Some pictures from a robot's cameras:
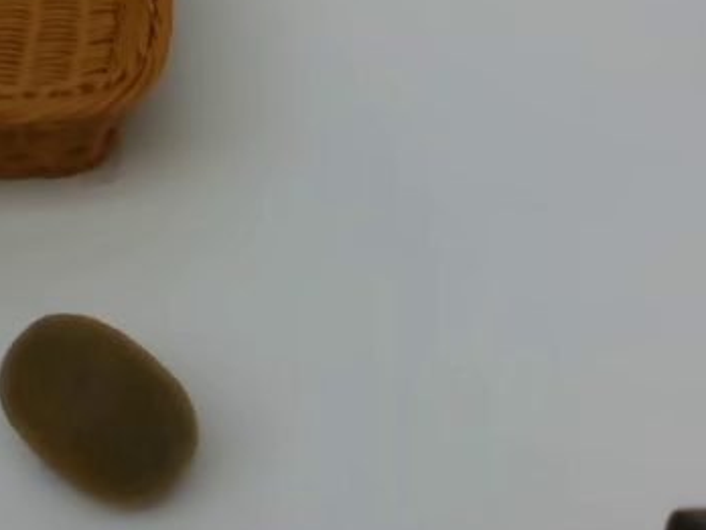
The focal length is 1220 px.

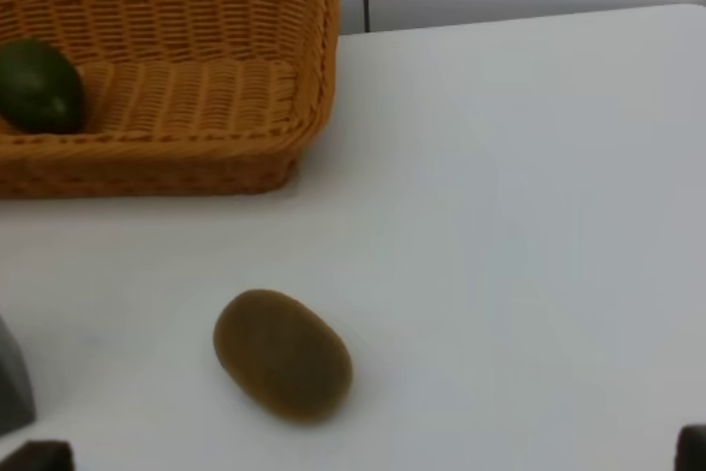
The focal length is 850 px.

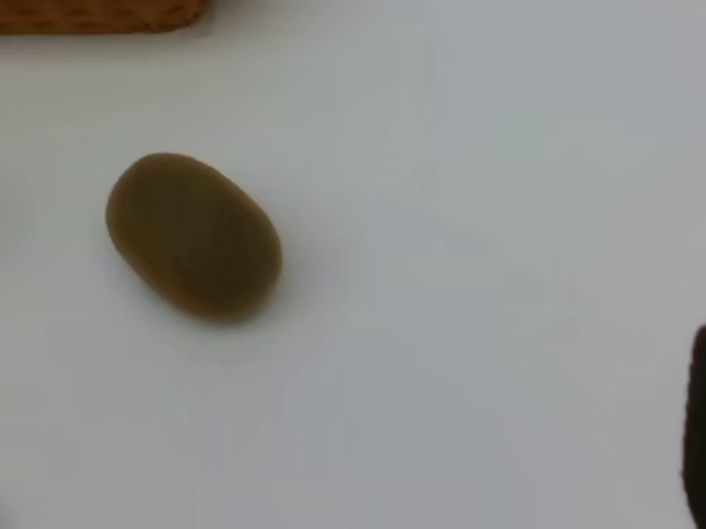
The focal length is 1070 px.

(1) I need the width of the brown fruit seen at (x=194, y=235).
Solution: My estimate is 0.053 meters.
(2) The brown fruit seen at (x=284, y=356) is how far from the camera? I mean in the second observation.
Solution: Looks like 0.425 meters.
